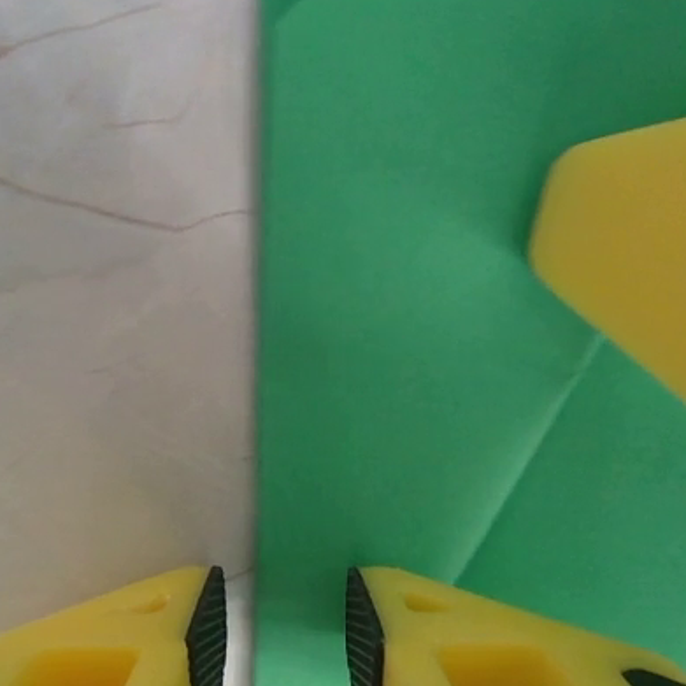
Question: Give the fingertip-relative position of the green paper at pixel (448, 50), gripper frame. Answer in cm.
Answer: right: 1.9 cm, then up: 6.8 cm, then forward: 1.9 cm

